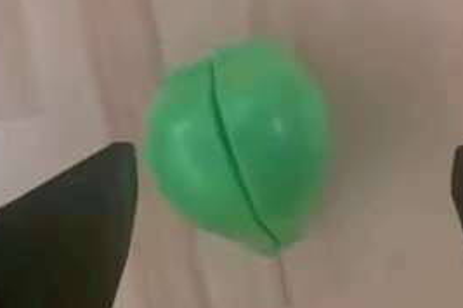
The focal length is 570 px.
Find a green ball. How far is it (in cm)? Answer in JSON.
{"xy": [240, 116], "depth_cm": 13.3}
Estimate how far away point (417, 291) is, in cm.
18.2
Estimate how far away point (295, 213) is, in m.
0.143
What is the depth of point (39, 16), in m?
0.200
